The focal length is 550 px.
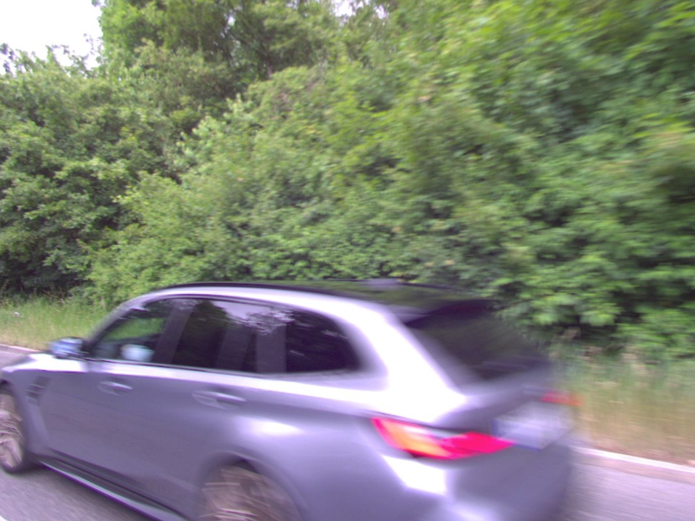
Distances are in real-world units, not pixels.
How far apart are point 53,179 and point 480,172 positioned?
413 inches

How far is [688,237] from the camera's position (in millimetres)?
4980

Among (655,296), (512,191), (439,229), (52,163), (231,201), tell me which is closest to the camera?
(655,296)

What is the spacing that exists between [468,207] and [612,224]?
1.70 metres

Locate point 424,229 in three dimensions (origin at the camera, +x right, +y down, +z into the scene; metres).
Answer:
(1.01, -0.39, 7.26)

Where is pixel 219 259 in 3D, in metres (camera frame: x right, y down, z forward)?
(-2.10, 0.00, 9.05)

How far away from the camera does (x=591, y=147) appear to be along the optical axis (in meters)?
6.43

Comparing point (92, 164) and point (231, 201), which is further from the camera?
point (92, 164)

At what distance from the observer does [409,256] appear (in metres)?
6.86

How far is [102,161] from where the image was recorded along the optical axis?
14.3 m

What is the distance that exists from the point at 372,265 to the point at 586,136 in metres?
3.01

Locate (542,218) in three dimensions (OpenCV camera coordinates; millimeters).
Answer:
(2172, -450, 6187)

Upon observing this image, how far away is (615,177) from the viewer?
18.5 feet

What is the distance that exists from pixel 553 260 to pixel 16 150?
1365 cm

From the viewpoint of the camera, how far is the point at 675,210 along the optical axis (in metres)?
5.07

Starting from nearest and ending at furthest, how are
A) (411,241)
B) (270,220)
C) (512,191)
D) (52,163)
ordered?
(512,191), (411,241), (270,220), (52,163)

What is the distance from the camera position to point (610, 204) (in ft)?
18.5

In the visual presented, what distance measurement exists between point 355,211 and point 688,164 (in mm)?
4718

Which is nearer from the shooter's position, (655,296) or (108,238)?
(655,296)

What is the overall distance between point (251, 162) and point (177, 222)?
6.77ft

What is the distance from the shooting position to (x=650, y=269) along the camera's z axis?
17.3 feet

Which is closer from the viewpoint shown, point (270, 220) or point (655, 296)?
point (655, 296)

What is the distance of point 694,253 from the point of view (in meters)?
4.85
